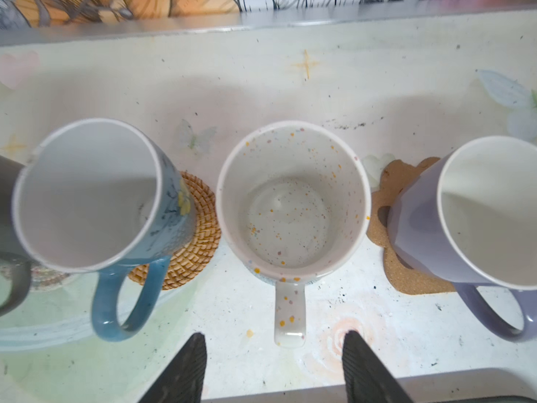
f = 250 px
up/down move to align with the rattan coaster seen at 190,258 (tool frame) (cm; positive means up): -5.6
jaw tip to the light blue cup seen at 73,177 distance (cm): 16.1
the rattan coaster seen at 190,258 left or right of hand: left
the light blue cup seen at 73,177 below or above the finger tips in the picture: above
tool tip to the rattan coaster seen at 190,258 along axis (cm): 12.6
